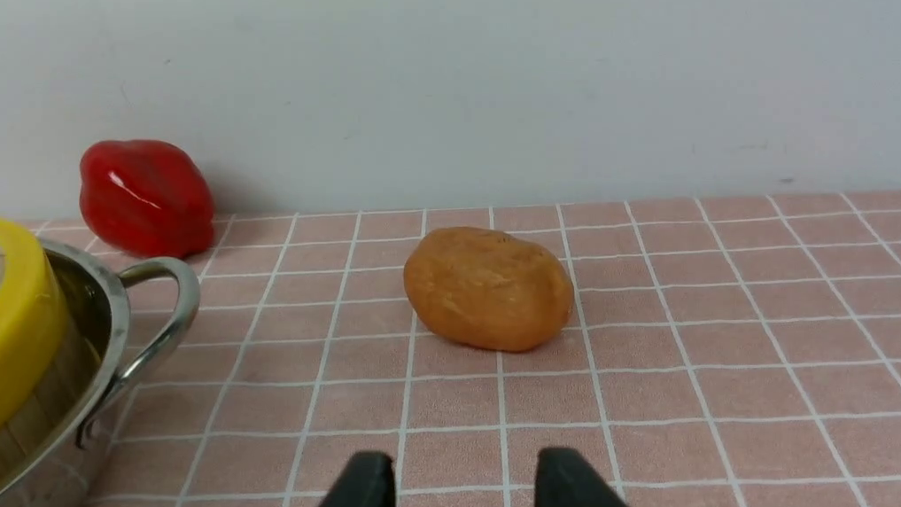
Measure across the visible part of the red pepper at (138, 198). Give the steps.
Physical size ≈ 8.6 cm
Edges: (80, 198), (212, 198)
Size in pixels = 212 - 80 = 132 px
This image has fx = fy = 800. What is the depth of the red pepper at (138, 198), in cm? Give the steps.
Distance = focal length × physical size / size in pixels = 800 × 8.6 / 132 = 52.1 cm
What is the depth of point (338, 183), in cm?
59.7
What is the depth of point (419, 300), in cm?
42.3
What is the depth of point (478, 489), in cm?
34.4
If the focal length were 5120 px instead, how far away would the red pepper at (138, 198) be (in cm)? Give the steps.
Distance = focal length × physical size / size in pixels = 5120 × 8.6 / 132 = 333.6 cm
